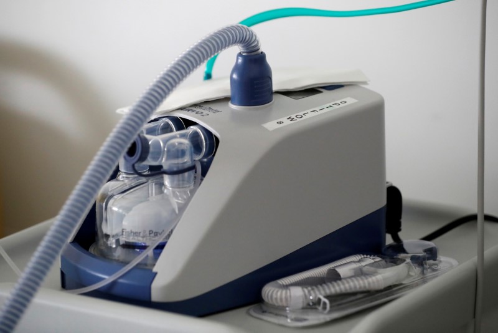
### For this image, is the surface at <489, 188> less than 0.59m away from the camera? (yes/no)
no

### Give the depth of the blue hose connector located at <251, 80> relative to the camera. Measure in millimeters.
830mm

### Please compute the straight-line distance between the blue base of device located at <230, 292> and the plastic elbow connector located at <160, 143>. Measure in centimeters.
13.2cm

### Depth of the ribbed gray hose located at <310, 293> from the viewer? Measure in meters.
0.760m

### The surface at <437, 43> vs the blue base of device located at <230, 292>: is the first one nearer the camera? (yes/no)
no

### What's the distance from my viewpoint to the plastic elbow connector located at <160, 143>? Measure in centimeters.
77.9cm

